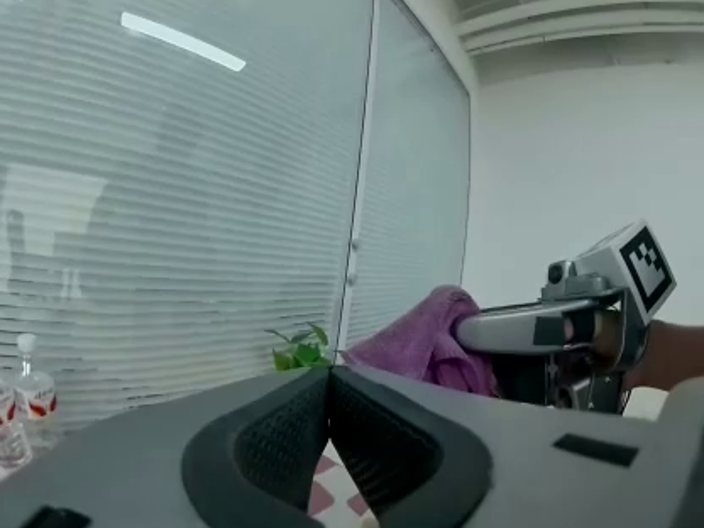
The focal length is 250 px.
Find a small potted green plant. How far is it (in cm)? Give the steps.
Pixel: (308, 349)
Endpoints: (273, 352), (327, 343)
Span in the image = √((327 - 273)² + (352 - 343)²) = 55 px
Physical span ≈ 14.3 cm
Distance = focal length × physical span / span in the image = 250 × 14.3 / 55 = 65.0 cm
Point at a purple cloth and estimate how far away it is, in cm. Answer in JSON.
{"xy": [417, 349], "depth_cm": 15.0}
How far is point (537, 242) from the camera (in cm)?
118.7
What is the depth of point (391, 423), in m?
0.069
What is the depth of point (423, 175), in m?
1.067
